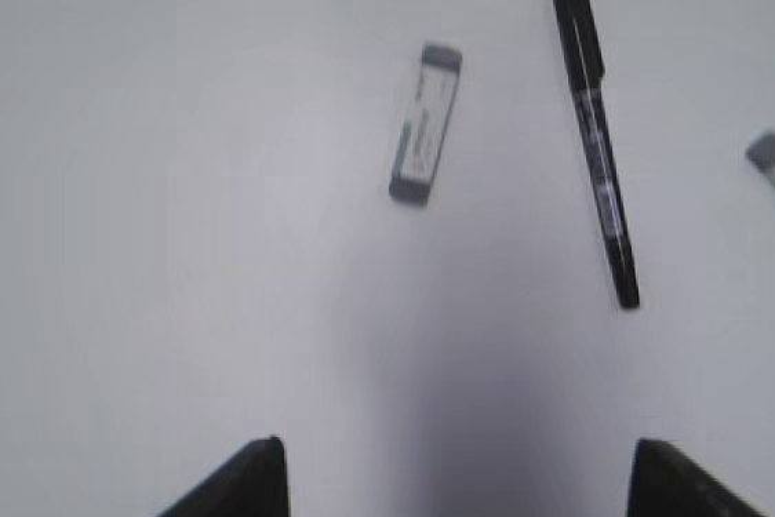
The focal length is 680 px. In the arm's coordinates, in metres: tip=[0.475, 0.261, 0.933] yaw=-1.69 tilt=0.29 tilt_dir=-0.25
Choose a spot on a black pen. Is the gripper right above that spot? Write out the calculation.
Black pen: at (577, 28)
Going straight down, the gripper lands at: (433, 352)
Gap right in the picture ~ 0.054 m
Gap up in the picture ~ 0.127 m
Picture right, in the arm's axes = (cos(yaw), sin(yaw)) = (cos(-1.69), sin(-1.69)) = (-0.119, -0.993)
Picture up, in the arm's axes = (-sin(yaw), cos(yaw)) = (0.993, -0.119)
Move = gap right * picture right + gap up * picture up = 0.054 * (-0.119, -0.993) + 0.127 * (0.993, -0.119) = (0.120, -0.069) m
New position = tip + move = (0.475, 0.261) + (0.120, -0.069) = (0.595, 0.192) m
Length of the move = sqrt(0.120**2 + (-0.069)**2) = 0.138 m
Lined up (within 0.02 m)? 0.138 >= 0.02, so no
